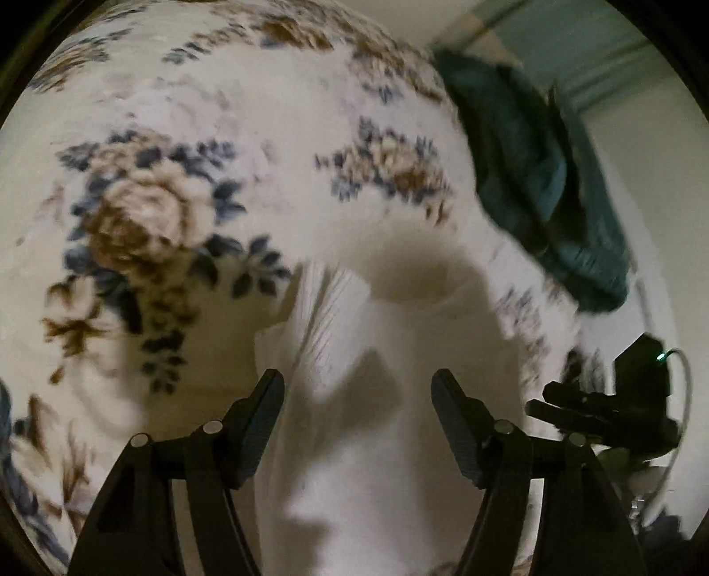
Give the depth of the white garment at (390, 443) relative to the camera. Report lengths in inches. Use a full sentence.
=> From where the picture was taken, the white garment at (390, 443) is about 7.5 in away.
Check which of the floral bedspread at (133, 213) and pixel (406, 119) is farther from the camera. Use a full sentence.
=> Of the floral bedspread at (133, 213) and pixel (406, 119), the one with the larger depth is pixel (406, 119).
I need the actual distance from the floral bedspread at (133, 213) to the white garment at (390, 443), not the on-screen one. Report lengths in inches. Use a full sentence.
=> The white garment at (390, 443) lies at a distance from the floral bedspread at (133, 213) of about 10.4 in.
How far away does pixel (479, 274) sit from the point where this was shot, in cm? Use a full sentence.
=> The z-distance from the camera to pixel (479, 274) is 37.0 cm.
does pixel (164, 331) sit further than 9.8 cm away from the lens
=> yep
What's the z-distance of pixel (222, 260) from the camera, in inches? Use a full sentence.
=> The range from the camera to pixel (222, 260) is 6.9 in.
